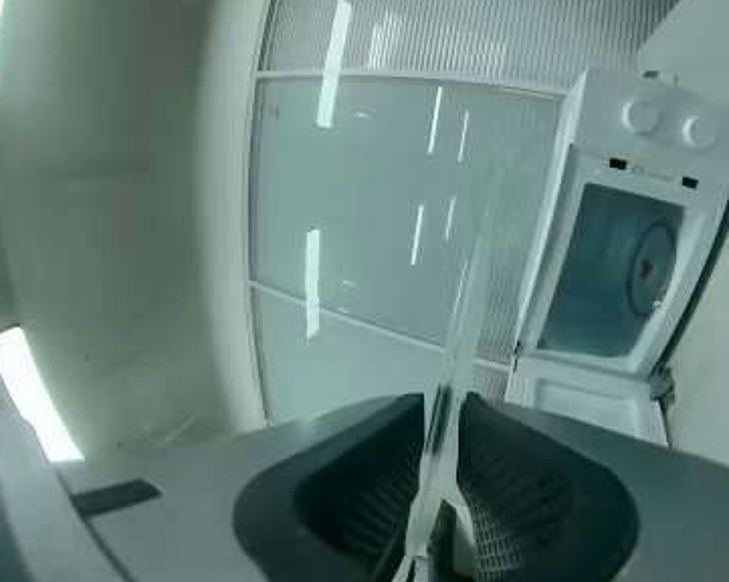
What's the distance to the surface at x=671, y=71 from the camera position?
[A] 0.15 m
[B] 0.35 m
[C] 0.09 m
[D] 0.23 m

[B]

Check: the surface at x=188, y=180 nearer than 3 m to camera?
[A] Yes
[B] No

[A]

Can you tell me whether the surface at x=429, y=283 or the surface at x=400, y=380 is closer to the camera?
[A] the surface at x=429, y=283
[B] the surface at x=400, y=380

[A]

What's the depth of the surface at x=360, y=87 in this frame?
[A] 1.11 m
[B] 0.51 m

[A]

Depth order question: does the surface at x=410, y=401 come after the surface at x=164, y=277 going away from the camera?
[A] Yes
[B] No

[B]

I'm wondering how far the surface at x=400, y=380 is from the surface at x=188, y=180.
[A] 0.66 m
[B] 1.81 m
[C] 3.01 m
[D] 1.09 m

[B]

